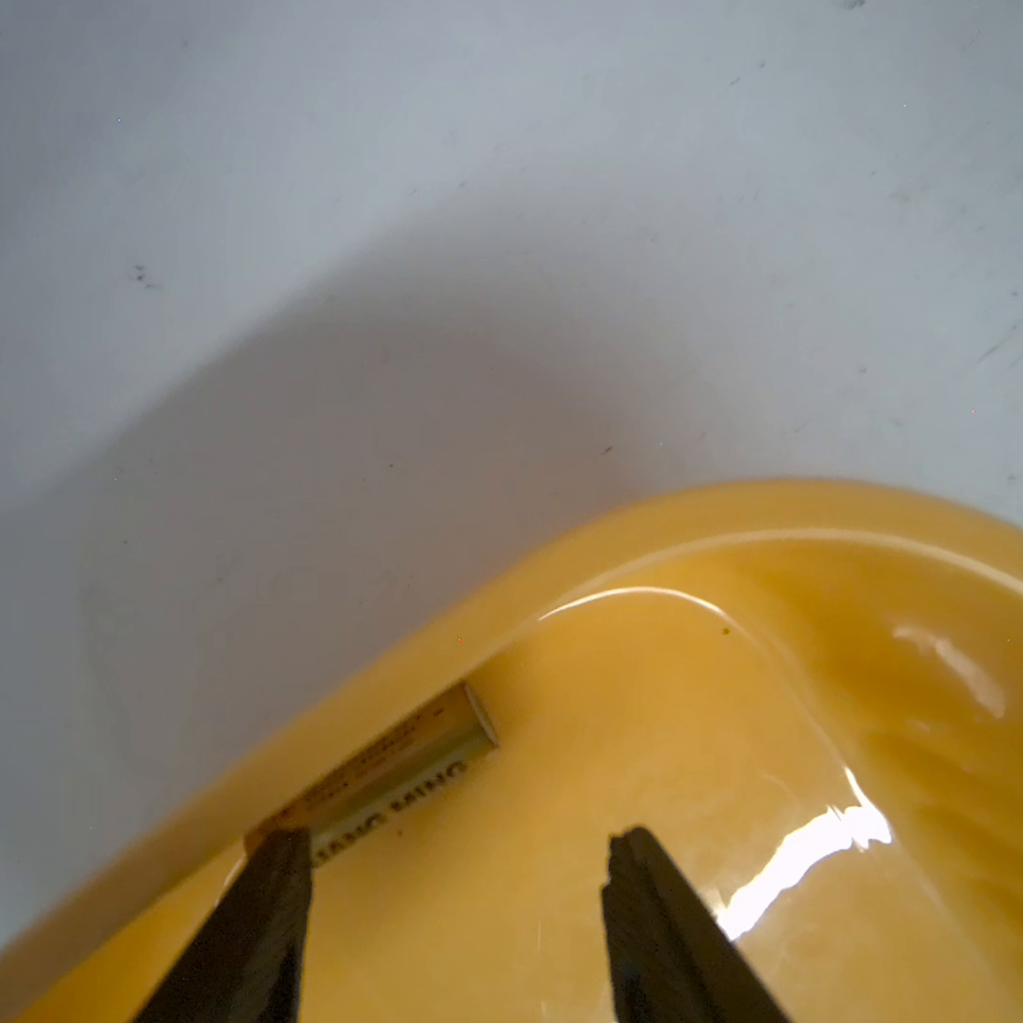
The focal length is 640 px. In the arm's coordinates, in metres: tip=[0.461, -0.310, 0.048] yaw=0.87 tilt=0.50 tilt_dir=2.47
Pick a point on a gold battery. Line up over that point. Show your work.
Gold battery: pixel (423, 754)
Where the gripper would land: (465, 776)
Offset right in the image ≈ -0.007 m
Offset up in the image ≈ 0.008 m
Image right, in the arm's axes = (cos(yaw), sin(yaw)) = (cos(0.87), sin(0.87)) = (0.645, 0.764)
Image up, in the arm's axes = (-sin(yaw), cos(yaw)) = (-0.764, 0.645)
Move = offset right × image right + offset up × image up = -0.007 × (0.645, 0.764) + 0.008 × (-0.764, 0.645) = (-0.011, 0.000) m
New position = tip + move = (0.461, -0.310) + (-0.011, 0.000) = (0.450, -0.310) m
Distance to move = √((-0.011)² + 0.000²) = 0.011 m
Lined up to begin with (within 0.02 m)? 0.011 < 0.02, so yes
